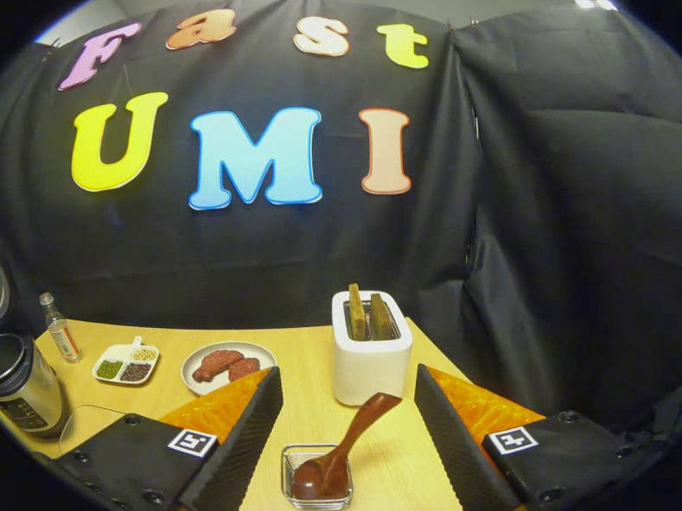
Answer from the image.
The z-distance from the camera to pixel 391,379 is 41 centimetres.
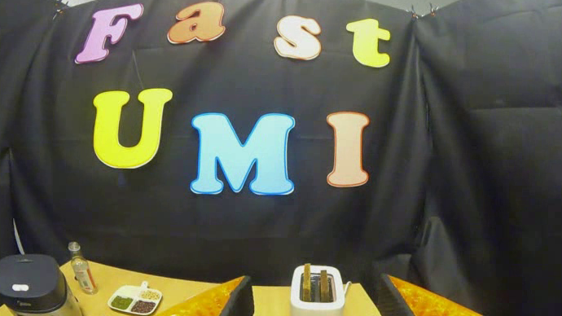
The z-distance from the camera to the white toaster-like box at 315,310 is 47 centimetres.
